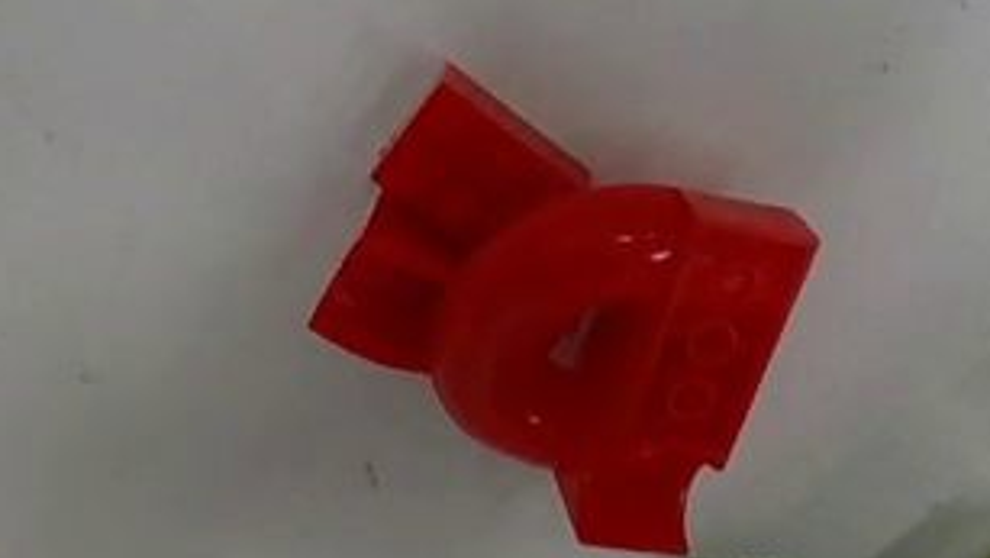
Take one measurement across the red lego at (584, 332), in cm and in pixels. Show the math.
Real size ≈ 5.3 cm
Opposite edges: (362, 235), (749, 404)
Apparent size = √((749 − 362)² + (404 − 235)²) = 422 px
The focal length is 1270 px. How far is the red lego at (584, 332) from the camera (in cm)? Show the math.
Depth = focal length × real size ÷ apparent size = 1270 × 5.3 ÷ 422 = 16.0 cm
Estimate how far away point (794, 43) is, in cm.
15.5
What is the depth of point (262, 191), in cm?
17.4
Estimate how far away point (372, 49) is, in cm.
16.2
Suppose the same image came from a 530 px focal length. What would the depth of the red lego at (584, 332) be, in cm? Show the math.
Depth = focal length × real size ÷ apparent size = 530 × 5.3 ÷ 422 = 6.7 cm
